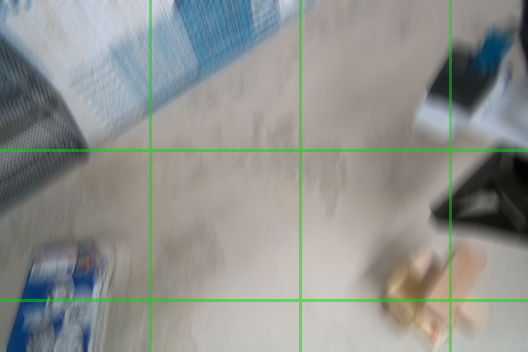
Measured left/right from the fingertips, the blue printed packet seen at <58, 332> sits 23.1 centimetres left.
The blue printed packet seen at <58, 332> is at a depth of 30.7 centimetres.
